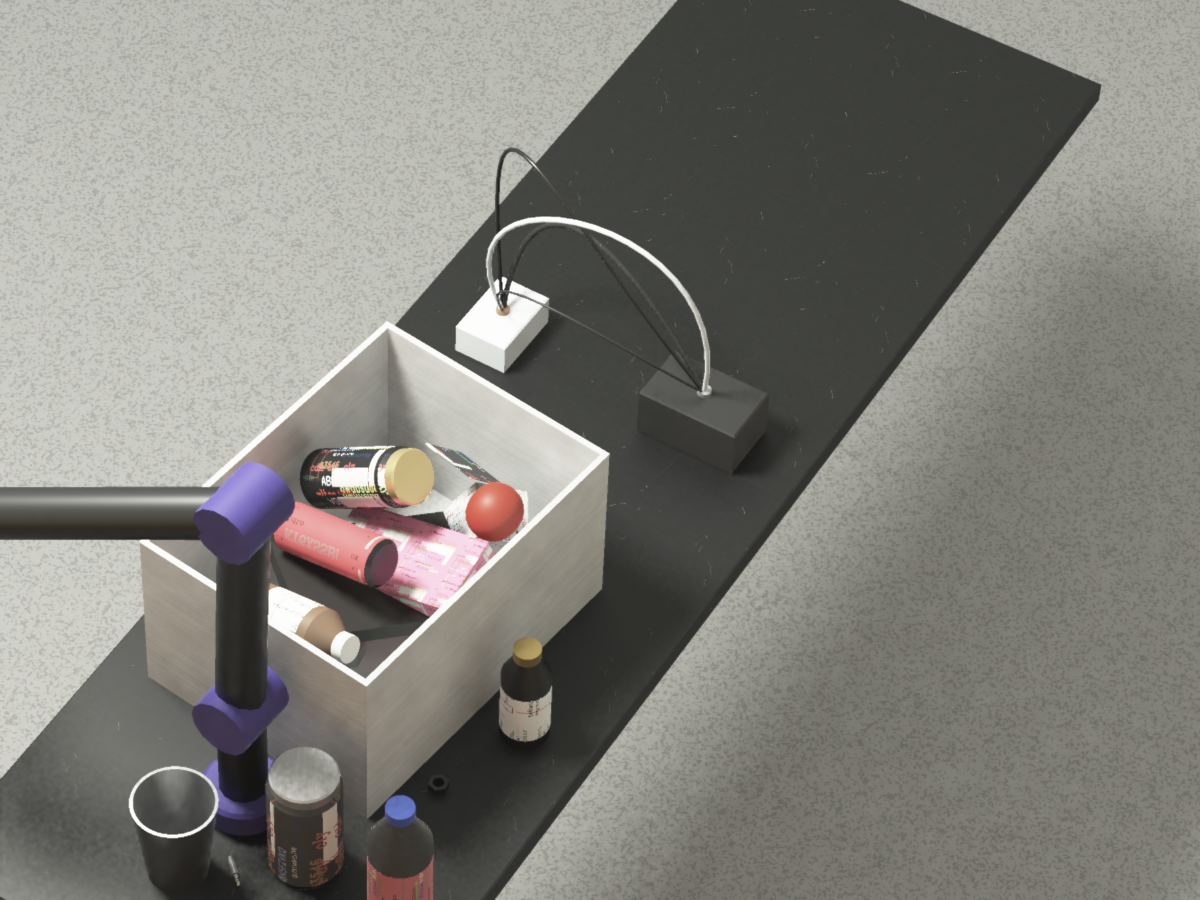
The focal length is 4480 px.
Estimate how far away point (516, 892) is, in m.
5.650
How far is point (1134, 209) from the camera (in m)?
6.499
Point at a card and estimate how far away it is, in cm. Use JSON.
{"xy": [464, 464], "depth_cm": 474.2}
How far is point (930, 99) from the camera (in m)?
5.377
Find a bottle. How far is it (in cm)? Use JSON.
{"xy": [525, 696], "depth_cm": 463.2}
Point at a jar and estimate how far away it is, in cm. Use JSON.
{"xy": [366, 477], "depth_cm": 468.1}
